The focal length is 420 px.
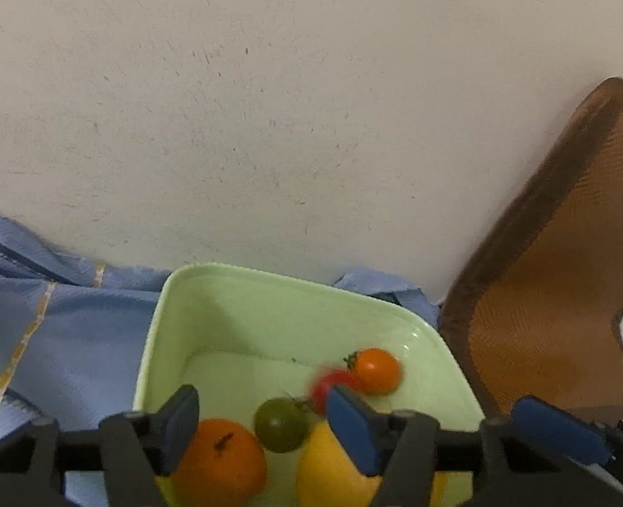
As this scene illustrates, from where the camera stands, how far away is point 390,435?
9.8cm

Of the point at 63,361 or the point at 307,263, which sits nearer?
the point at 63,361

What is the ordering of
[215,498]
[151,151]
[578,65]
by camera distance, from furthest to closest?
[578,65] > [151,151] > [215,498]

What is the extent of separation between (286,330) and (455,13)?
213mm

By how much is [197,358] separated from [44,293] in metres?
0.10

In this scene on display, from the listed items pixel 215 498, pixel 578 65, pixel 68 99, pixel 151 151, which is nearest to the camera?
pixel 215 498

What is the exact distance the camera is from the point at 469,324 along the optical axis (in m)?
0.33

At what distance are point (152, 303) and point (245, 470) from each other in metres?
0.12

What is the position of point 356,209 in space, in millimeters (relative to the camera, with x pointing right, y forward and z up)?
(29, 264, 28)

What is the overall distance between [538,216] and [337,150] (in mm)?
163

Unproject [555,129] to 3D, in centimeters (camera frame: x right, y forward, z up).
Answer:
(18.0, 25.9, 9.4)

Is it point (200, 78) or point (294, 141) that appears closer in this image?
point (200, 78)

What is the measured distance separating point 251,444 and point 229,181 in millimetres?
141

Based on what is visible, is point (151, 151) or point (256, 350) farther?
point (256, 350)

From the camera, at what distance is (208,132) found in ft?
0.68

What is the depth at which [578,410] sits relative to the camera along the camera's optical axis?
0.32 metres

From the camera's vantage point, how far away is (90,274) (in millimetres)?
224

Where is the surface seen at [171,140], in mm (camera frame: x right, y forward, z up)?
(-72, 205, 61)

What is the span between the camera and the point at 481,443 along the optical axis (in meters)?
0.08

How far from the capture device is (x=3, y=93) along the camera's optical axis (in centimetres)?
15.6

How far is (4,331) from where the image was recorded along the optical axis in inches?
6.60

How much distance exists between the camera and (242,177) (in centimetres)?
23.0

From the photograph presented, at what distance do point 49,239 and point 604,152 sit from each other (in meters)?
0.38
